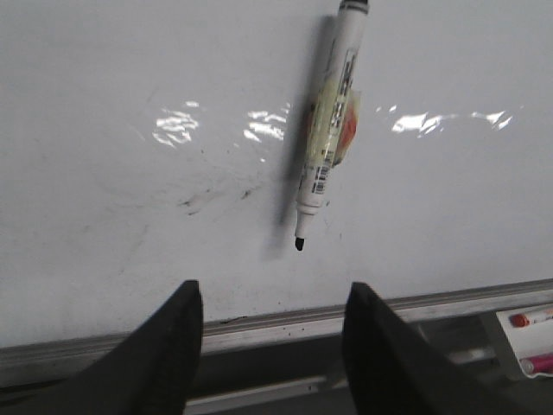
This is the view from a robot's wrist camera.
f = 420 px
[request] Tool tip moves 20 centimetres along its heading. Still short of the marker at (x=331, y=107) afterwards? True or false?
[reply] false
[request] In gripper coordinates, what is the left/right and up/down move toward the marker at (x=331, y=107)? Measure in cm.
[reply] right 2.9 and up 3.6
